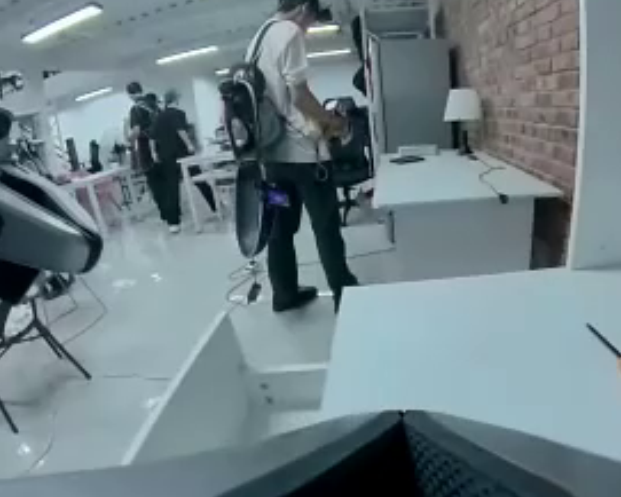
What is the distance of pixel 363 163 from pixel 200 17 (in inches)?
116.77

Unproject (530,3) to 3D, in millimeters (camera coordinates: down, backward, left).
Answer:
(-912, -930, -737)

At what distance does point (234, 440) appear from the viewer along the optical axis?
525 millimetres

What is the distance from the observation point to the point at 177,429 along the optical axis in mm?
405

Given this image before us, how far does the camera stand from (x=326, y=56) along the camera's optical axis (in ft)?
12.71

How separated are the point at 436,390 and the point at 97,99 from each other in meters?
5.91

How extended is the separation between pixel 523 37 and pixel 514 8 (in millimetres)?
166

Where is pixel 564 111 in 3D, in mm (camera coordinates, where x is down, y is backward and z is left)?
(-441, -839, -760)

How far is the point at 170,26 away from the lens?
4145 mm

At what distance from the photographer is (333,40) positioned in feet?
12.91

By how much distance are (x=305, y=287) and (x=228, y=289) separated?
62.6 cm

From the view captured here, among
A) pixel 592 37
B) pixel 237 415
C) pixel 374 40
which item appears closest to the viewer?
pixel 592 37

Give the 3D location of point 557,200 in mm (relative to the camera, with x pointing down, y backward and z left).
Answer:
(-169, -960, -816)

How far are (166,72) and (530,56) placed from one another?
4.61m

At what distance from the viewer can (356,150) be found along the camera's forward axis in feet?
10.76

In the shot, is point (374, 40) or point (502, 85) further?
point (374, 40)

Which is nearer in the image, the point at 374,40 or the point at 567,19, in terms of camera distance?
the point at 567,19

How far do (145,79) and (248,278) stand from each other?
3.61 meters

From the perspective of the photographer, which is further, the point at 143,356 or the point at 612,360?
the point at 143,356

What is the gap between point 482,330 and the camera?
14.44 inches

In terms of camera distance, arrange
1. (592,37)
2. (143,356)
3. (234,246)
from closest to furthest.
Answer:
1. (592,37)
2. (143,356)
3. (234,246)

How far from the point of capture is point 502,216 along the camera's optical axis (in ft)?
3.11

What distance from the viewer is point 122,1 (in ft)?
11.31
